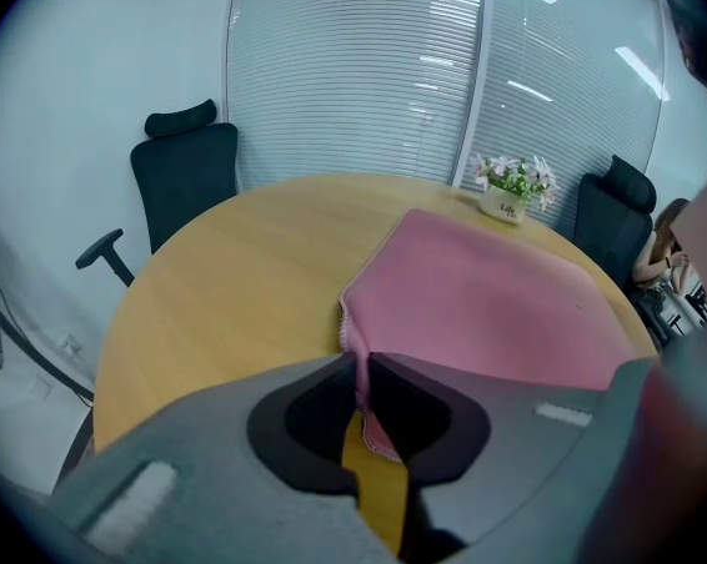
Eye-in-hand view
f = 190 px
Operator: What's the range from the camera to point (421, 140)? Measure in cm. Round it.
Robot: 58
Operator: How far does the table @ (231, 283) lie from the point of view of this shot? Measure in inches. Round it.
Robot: 8
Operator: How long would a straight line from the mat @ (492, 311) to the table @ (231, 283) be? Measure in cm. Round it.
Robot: 30
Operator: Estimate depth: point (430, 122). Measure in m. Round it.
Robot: 0.53
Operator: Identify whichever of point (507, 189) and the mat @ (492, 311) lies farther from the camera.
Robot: point (507, 189)
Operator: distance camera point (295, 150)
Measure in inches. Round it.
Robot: 28
